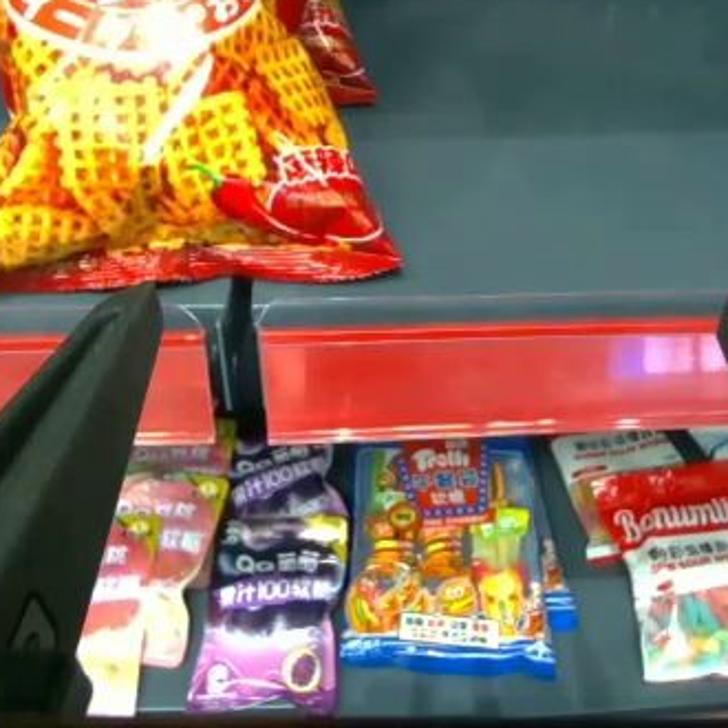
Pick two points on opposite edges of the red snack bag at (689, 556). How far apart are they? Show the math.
Real size ≈ 13.8 cm
Opposite edges: (666, 471), (722, 673)
Size in pixels = √((722 - 666)² + (673 - 471)²) = 210 px
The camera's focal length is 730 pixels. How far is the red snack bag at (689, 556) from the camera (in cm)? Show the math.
Depth = focal length · real size / size in pixels = 730 · 13.8 / 210 = 48.0 cm
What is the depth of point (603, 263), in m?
0.231
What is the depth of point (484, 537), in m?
0.515
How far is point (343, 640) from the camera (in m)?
0.474
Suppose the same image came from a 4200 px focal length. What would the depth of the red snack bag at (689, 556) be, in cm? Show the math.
Depth = focal length · real size / size in pixels = 4200 · 13.8 / 210 = 276.0 cm
